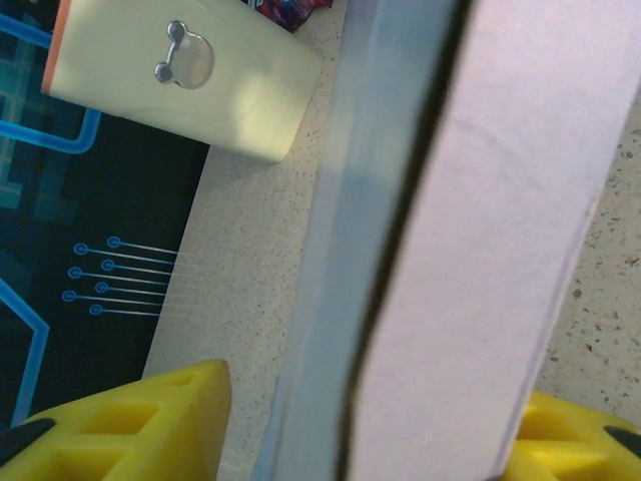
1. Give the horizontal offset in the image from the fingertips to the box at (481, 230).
Right by 1.8cm.
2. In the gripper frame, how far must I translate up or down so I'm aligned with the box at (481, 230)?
Up by 5.3cm.
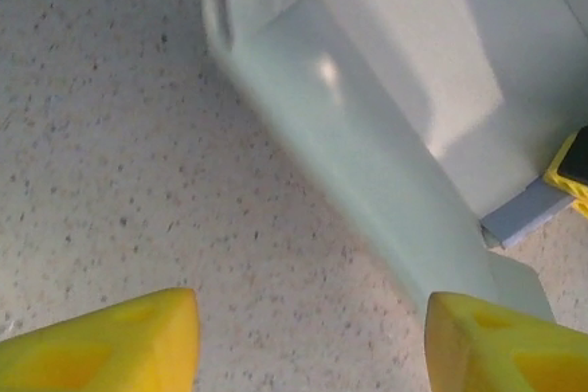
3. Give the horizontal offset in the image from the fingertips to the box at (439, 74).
Right by 7.8cm.
